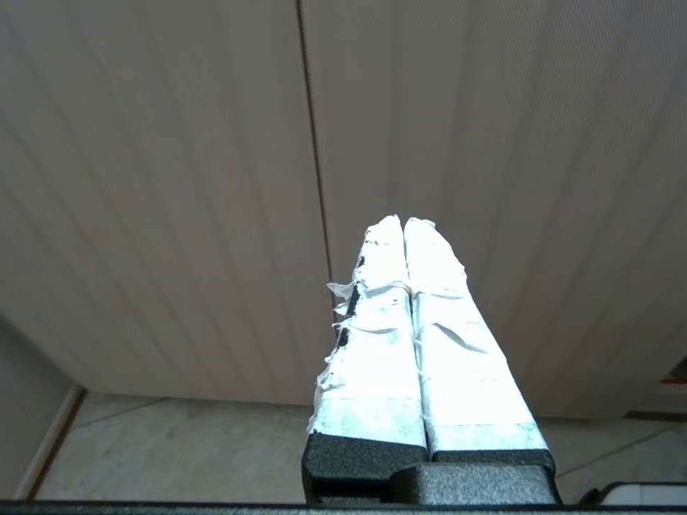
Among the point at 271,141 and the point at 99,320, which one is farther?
the point at 99,320

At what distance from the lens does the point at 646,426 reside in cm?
73.2

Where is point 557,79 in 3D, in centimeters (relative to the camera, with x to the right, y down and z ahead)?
(14.1, -11.7, 30.3)

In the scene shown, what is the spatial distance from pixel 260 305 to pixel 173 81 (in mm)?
272

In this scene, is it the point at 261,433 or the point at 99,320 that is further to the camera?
the point at 261,433

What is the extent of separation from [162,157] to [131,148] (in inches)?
0.99

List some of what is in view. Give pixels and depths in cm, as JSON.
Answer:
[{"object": "ribbed doors", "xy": [512, 143], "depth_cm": 34.3}]

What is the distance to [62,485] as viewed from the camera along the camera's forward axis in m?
0.727

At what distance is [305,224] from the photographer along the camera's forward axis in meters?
0.429

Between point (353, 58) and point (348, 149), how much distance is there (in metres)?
0.073

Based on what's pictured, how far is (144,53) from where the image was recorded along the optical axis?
0.320 meters

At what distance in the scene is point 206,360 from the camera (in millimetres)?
654

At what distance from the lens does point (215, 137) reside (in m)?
0.365

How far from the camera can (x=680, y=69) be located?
290 mm

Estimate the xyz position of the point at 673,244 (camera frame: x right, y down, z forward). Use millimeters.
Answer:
(297, -12, 405)

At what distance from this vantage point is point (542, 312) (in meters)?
0.499

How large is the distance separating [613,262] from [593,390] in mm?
280

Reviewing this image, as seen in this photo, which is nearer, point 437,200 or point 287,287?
point 437,200
